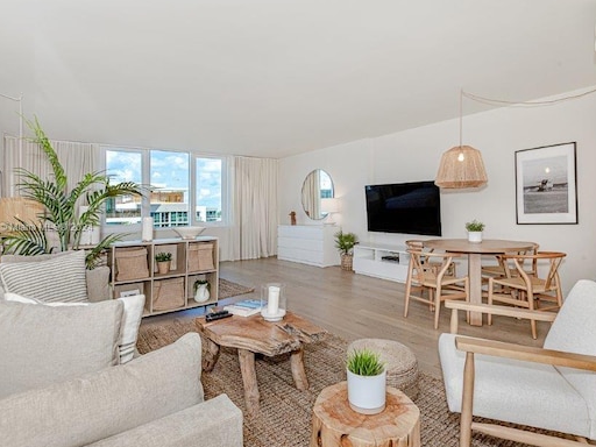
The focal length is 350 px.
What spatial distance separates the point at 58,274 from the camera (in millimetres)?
2477

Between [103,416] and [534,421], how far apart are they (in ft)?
5.35

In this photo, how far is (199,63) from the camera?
310cm

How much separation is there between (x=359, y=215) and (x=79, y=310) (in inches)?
231

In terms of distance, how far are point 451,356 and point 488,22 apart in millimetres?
2260

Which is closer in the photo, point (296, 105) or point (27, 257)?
point (27, 257)

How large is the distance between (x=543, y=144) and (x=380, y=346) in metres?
3.58

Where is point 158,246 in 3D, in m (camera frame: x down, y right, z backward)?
(0.25, -1.51, -3.90)

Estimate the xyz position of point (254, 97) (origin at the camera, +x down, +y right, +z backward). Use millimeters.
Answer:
(-1430, -488, -4019)

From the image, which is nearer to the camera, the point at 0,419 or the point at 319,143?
the point at 0,419

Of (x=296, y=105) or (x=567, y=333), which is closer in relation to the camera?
(x=567, y=333)

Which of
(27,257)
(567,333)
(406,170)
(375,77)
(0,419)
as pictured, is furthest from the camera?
(406,170)

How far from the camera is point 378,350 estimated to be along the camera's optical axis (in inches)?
83.9

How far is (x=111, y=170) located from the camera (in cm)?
689

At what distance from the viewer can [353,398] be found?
124cm

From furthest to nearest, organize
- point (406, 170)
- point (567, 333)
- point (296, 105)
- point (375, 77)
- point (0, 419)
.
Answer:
point (406, 170) > point (296, 105) > point (375, 77) > point (567, 333) > point (0, 419)

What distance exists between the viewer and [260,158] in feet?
27.5

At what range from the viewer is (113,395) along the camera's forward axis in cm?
89

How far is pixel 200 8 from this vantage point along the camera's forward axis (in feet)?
7.49

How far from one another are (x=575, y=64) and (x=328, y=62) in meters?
2.29

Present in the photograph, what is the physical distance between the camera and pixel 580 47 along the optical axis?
2791 millimetres

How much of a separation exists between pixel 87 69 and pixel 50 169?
4.04 meters

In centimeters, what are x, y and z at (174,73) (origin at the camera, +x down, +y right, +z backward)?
(-139, -115, -333)
